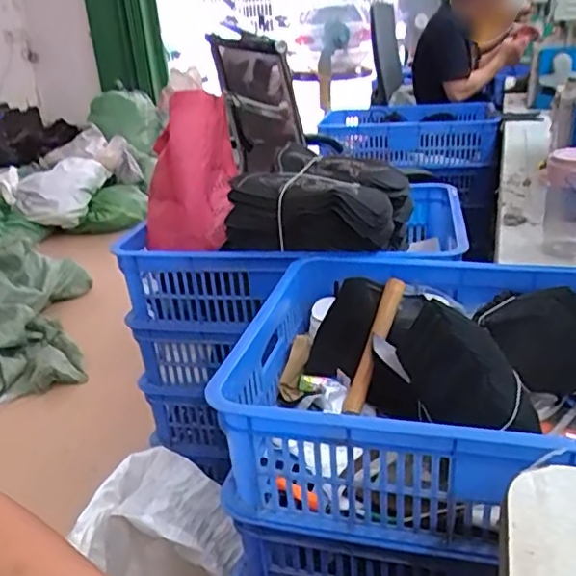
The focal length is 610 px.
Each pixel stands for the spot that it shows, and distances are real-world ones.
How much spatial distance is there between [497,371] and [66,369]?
163.9 cm

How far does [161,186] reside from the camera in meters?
1.052

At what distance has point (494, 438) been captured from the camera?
54.0 centimetres

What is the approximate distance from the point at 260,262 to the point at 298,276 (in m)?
0.079

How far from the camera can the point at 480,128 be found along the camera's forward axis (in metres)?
2.011

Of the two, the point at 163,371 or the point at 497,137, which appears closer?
the point at 163,371

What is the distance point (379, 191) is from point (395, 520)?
50.6 centimetres

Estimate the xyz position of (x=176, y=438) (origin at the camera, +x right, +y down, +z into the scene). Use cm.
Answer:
(-21.6, 29.3, 119.1)

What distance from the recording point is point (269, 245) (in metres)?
0.998

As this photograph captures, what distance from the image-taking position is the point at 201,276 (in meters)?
1.020

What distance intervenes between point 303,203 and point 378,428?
0.461m

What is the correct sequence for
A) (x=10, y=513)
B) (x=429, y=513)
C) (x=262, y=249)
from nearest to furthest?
(x=10, y=513) < (x=429, y=513) < (x=262, y=249)

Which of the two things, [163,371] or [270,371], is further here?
[163,371]

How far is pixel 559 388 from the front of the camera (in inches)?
30.31

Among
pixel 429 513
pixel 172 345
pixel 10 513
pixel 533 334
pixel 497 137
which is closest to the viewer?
pixel 10 513

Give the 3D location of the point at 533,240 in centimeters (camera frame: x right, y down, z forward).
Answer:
(40.9, -8.0, 102.1)

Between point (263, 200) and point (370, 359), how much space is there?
32.0cm

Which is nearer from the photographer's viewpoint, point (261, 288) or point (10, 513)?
point (10, 513)

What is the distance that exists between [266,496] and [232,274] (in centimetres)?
43.0

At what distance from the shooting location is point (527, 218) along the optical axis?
113.4 cm

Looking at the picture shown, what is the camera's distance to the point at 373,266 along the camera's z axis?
3.068 ft

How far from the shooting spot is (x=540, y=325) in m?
0.749

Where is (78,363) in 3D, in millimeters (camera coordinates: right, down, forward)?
(-698, 252, 2041)
